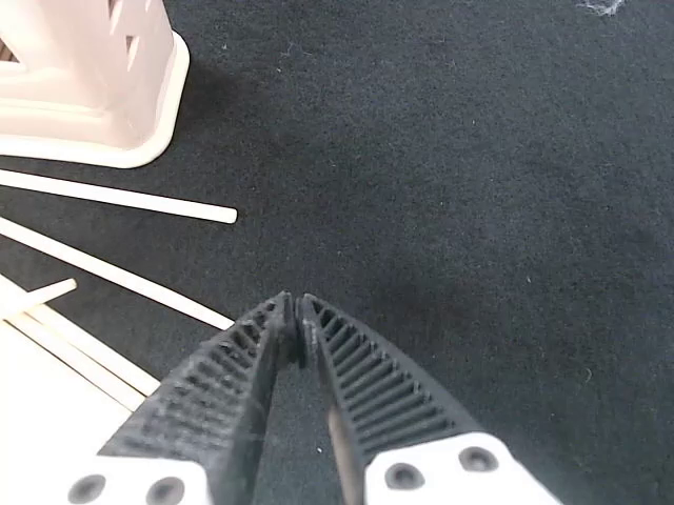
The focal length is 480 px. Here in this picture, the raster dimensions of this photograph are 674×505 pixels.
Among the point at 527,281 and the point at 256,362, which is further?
the point at 527,281

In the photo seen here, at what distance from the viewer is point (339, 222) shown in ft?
0.649

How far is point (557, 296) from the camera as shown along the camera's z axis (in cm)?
19.0

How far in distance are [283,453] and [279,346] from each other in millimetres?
64

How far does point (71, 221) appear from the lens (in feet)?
0.635

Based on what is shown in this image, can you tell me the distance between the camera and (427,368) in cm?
17.9

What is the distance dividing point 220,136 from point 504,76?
0.444 ft

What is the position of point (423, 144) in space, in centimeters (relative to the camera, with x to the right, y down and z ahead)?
(4.1, -4.5, 21.2)

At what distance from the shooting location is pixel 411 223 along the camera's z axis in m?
0.199

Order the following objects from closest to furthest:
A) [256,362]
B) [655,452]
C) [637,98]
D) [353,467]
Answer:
[353,467]
[256,362]
[655,452]
[637,98]

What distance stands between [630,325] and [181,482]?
179 millimetres

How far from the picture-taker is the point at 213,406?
93 millimetres

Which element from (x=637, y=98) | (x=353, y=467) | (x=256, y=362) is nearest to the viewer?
(x=353, y=467)

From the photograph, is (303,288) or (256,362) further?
(303,288)

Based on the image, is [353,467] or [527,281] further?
[527,281]

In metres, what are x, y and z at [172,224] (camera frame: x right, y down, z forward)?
(-0.065, -0.009, 0.195)

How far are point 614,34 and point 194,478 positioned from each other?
27.0 cm

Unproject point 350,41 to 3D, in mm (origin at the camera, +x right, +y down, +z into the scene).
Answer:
(9, -99, 231)

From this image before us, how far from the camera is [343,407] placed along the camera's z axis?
95 mm

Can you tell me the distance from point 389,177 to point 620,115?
113 millimetres

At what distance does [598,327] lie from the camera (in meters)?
0.186

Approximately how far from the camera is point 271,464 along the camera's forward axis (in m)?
0.166

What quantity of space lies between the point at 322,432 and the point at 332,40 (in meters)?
0.176
